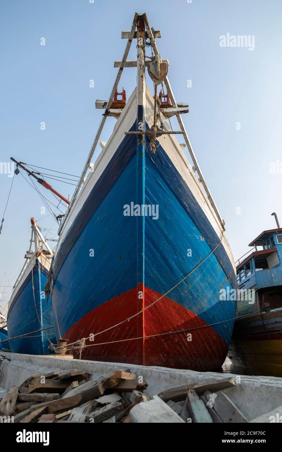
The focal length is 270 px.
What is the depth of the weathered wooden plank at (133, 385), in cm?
246.1
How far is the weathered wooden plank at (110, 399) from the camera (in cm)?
232.2
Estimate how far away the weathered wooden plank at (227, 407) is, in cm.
184.8
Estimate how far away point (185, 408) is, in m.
1.90
